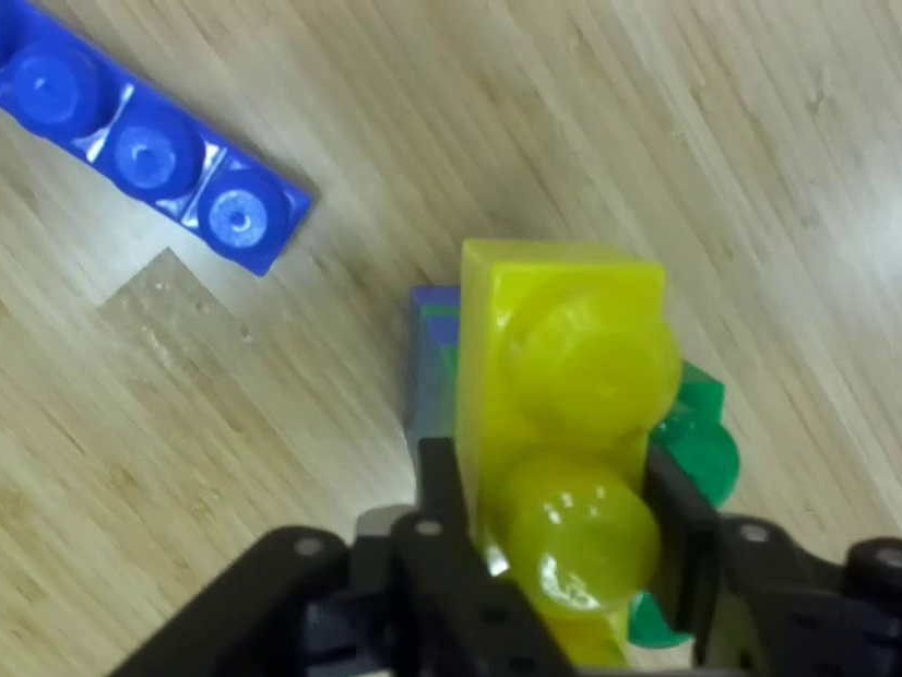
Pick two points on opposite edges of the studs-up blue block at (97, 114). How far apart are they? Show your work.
Real size ≈ 3.0 cm
Edge pixels: (72, 154), (126, 70)
Size in the image = √((126 - 72)² + (154 - 70)²) = 100 px
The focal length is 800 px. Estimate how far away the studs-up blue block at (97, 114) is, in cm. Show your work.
Depth = focal length · real size / size in the image = 800 · 3.0 / 100 = 24.0 cm
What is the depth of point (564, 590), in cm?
14.1
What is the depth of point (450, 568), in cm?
11.2
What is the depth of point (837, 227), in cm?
31.4
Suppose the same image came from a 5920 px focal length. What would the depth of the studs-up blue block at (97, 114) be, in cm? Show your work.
Depth = focal length · real size / size in the image = 5920 · 3.0 / 100 = 177.6 cm
